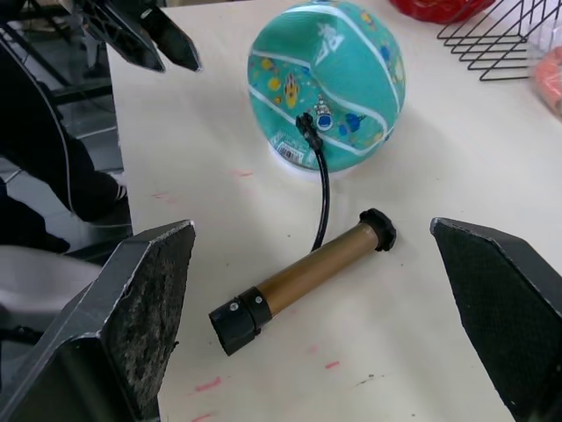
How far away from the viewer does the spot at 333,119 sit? 325 mm
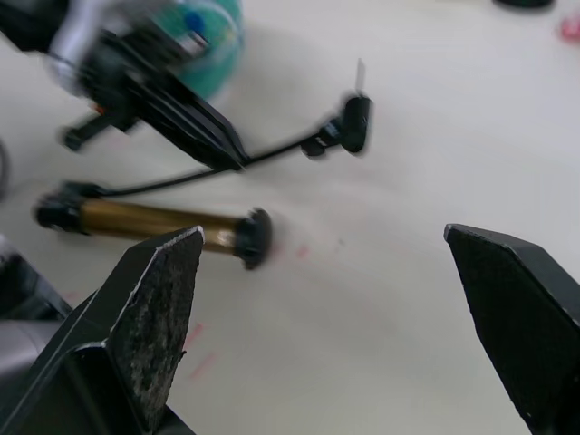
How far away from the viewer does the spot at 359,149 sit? 205 mm
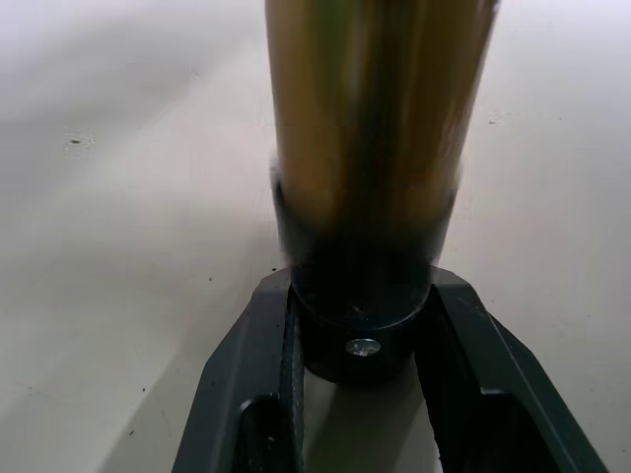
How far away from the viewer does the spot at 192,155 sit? 135 mm
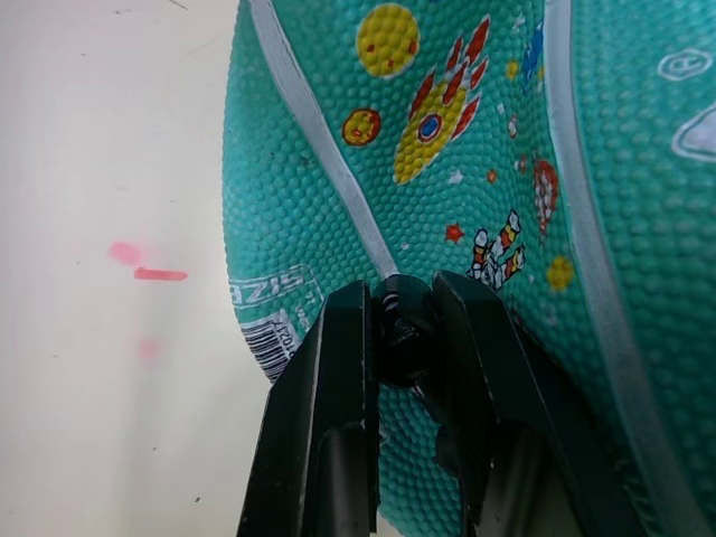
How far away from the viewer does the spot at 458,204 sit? 106 mm
